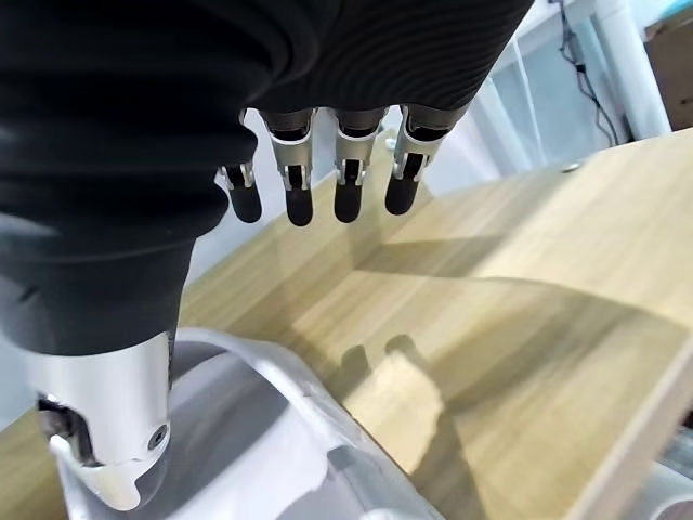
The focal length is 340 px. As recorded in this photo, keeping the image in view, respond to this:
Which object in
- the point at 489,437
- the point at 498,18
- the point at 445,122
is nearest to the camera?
the point at 498,18

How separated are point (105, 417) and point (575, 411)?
0.507 feet

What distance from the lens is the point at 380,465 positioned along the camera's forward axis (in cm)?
11.5

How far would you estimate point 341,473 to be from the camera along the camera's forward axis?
0.100 meters

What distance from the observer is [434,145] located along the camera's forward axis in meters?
0.121

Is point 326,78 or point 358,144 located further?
point 358,144

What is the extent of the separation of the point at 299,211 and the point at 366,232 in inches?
11.14

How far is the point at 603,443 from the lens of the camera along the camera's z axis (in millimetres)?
117

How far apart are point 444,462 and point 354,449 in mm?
62

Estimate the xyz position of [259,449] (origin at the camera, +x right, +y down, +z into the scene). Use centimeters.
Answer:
(-3.8, 9.2, 18.2)

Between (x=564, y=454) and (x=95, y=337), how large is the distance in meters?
0.149

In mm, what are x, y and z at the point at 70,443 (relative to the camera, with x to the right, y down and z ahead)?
(-52, 33, 68)

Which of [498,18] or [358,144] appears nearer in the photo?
[498,18]

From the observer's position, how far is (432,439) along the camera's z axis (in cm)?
15.9

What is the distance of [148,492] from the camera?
0.285 feet

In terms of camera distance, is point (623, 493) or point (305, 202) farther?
point (305, 202)

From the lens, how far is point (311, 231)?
1.406 feet

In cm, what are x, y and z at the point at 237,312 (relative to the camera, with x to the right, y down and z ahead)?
(-10.7, 4.2, 39.6)

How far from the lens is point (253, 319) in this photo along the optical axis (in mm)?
395

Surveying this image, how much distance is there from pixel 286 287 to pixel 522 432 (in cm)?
30.5

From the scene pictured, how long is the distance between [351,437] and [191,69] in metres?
0.109

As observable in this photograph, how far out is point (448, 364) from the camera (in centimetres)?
18.8

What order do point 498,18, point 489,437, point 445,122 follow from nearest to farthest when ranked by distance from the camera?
point 498,18
point 445,122
point 489,437
